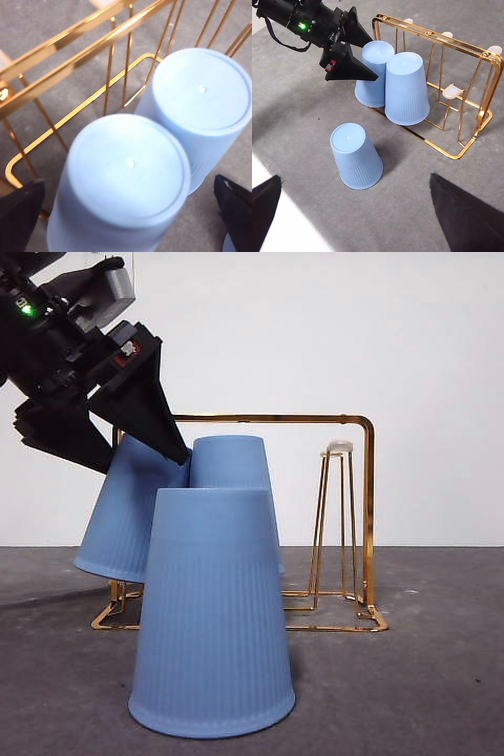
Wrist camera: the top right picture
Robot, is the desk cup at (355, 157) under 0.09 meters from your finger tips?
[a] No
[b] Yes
a
